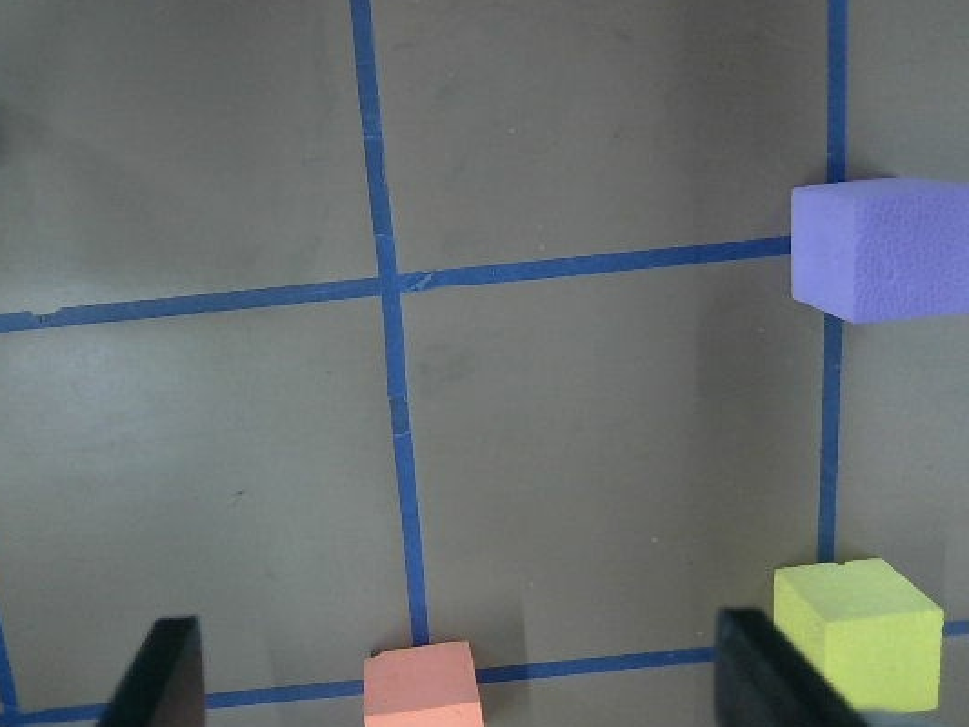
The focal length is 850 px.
Sideways distance, fingertips to the block @ x=879, y=244 (inches)?
Right by 8.2 inches
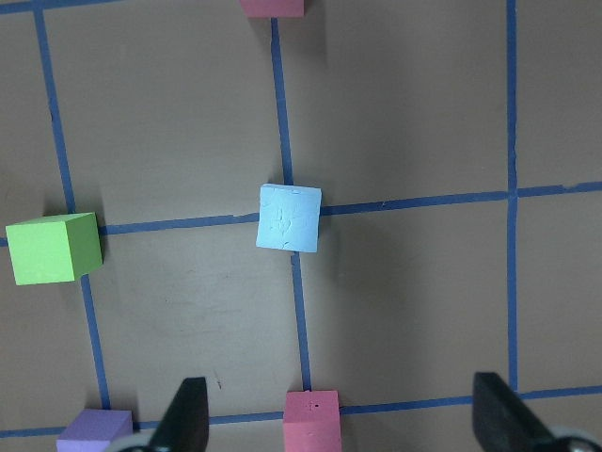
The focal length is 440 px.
Sideways distance, fingertips to the block @ x=55, y=249 (inches)?
Left by 10.0 inches
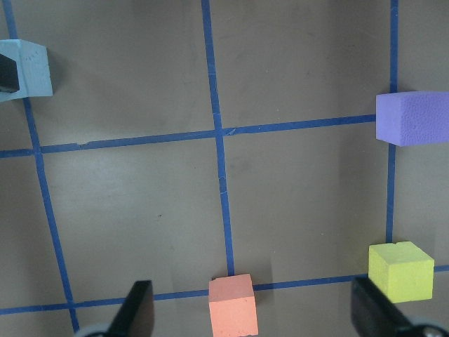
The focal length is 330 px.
Sideways distance, fingertips to the block @ x=401, y=268 (inches)?
Right by 8.5 inches
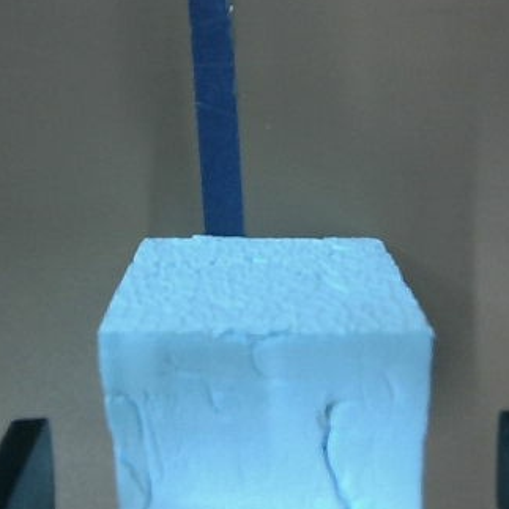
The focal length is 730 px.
Sideways distance, fingertips to the block @ x=267, y=360 (inches)?
Left by 0.1 inches
